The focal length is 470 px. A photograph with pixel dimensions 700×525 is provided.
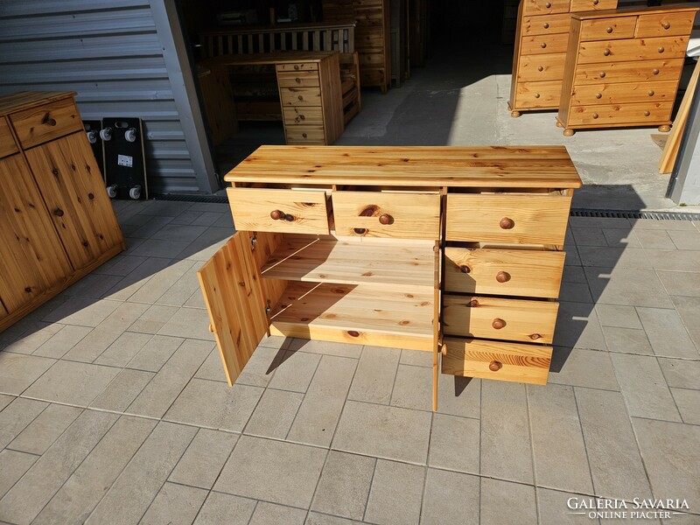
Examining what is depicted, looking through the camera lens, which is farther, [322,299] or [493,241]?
[322,299]

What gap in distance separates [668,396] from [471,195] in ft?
4.72

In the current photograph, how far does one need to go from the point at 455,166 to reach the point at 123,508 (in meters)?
2.16

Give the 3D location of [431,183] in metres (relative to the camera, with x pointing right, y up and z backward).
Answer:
(0.37, 0.35, -2.09)

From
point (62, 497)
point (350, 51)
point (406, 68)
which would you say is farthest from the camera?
point (406, 68)

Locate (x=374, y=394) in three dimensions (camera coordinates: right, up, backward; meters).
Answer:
(0.13, -0.70, -2.50)

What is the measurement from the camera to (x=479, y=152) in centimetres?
244

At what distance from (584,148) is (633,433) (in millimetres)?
4238

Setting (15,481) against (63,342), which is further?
(63,342)

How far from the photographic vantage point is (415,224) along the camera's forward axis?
2207 mm

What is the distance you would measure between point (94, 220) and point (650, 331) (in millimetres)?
4140

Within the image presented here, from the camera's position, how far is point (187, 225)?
4.58 m

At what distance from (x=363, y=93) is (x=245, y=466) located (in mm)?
8072

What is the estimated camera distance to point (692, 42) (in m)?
5.78

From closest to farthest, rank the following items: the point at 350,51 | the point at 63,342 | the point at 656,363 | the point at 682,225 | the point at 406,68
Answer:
the point at 656,363 → the point at 63,342 → the point at 682,225 → the point at 350,51 → the point at 406,68

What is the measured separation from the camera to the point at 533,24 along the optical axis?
19.9 feet

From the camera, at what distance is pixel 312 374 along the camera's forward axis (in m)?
2.65

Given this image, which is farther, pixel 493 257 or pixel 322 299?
pixel 322 299

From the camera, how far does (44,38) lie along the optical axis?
5.00 m

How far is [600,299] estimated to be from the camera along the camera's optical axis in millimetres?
3031

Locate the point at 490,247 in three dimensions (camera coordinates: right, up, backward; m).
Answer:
(0.69, 0.08, -2.30)

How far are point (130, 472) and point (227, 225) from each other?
265cm

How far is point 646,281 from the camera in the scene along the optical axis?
3164mm
